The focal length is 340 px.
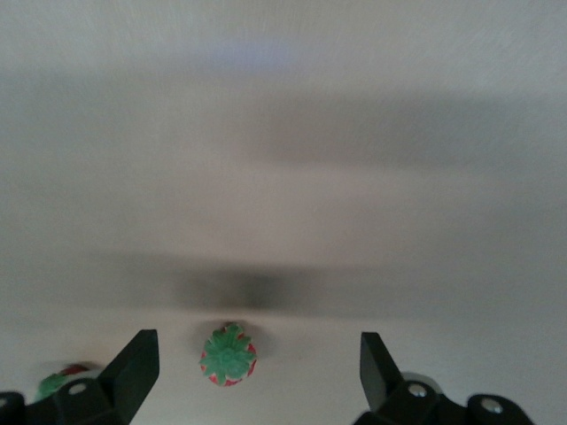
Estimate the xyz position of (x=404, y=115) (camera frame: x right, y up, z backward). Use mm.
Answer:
(54, 45, -156)

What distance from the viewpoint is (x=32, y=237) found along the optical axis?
0.588ft

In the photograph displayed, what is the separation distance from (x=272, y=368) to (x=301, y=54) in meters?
0.18

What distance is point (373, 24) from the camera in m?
0.14

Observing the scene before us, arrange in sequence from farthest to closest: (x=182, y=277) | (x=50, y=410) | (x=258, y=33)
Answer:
(x=182, y=277) > (x=258, y=33) > (x=50, y=410)

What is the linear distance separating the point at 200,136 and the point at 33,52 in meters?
0.08

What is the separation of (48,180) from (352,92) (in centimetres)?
15.2

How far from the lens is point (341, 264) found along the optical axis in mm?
187

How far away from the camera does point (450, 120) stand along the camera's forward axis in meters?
0.16

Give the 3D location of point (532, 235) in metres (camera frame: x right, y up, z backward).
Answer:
(0.132, -0.012, -0.181)

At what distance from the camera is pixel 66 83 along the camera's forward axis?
15.0 cm

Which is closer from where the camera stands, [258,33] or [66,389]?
[66,389]

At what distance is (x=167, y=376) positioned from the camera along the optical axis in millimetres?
220

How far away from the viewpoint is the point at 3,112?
0.505 feet

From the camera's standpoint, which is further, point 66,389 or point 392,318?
point 392,318

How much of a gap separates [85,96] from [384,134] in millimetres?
137

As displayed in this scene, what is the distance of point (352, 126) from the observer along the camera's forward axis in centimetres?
15.8

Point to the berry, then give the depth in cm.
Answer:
[229,356], 19.3 cm
